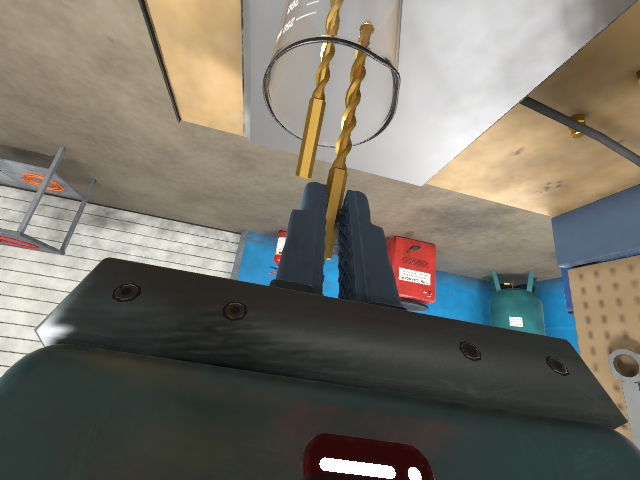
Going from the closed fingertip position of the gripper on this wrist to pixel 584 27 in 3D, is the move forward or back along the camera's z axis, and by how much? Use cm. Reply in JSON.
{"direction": "forward", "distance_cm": 4.0}

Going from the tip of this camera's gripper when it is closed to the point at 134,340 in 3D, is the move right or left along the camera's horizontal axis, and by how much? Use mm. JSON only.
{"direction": "left", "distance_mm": 38}

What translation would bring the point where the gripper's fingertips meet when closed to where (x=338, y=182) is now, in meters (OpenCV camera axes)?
(0.003, -0.011, -0.001)

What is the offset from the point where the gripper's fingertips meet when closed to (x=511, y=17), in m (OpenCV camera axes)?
(0.117, -0.125, 0.040)

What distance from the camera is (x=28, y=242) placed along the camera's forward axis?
2.24 m

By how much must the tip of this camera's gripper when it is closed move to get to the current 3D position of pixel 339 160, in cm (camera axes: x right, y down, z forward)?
(0.3, -2.2, 0.0)

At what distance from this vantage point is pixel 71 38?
1.39m

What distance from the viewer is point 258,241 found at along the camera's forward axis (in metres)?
3.57

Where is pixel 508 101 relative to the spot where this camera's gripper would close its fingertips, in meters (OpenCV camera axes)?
(0.153, -0.099, 0.100)

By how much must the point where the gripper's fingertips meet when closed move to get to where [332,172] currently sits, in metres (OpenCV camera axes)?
(0.000, -0.016, 0.000)

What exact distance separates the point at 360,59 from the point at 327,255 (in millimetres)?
104

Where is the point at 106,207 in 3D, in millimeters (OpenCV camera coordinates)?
(-2446, -372, 3408)

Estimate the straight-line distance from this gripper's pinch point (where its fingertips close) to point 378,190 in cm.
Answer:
220.5

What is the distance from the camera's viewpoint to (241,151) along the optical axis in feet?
6.72

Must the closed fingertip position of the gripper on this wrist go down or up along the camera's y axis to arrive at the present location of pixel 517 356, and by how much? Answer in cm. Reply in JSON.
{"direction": "down", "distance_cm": 4.4}

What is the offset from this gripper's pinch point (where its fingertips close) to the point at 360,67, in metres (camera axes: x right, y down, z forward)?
(0.015, -0.073, 0.005)

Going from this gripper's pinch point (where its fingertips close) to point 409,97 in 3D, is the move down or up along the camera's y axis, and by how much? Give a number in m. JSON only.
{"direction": "up", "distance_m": 0.107}

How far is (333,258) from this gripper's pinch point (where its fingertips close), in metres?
3.58
